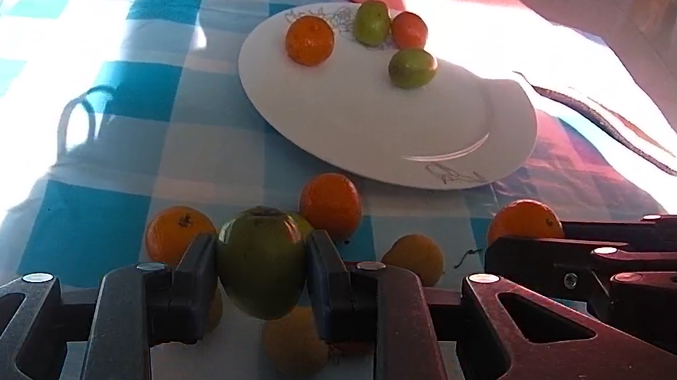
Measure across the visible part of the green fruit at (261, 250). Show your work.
Physical span ≈ 3.1 cm
Edge pixels: (261, 208), (261, 319)
Span in the image = 319 - 208 = 111 px
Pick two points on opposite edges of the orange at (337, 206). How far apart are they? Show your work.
Physical span ≈ 3.1 cm
Edge pixels: (306, 184), (359, 223)
Span in the image = sqrt((359 - 306)^2 + (223 - 184)^2) = 66 px
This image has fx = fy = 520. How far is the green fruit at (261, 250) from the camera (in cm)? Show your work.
Depth = focal length * physical span / span in the image = 520 * 3.1 / 111 = 14.5 cm
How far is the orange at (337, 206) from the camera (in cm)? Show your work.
Depth = focal length * physical span / span in the image = 520 * 3.1 / 66 = 24.4 cm
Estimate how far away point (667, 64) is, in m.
1.262
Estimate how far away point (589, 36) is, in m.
0.477
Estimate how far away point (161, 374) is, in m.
0.187
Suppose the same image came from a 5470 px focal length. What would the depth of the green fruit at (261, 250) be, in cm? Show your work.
Depth = focal length * physical span / span in the image = 5470 * 3.1 / 111 = 152.8 cm
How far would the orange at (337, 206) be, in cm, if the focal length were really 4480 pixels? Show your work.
Depth = focal length * physical span / span in the image = 4480 * 3.1 / 66 = 210.4 cm
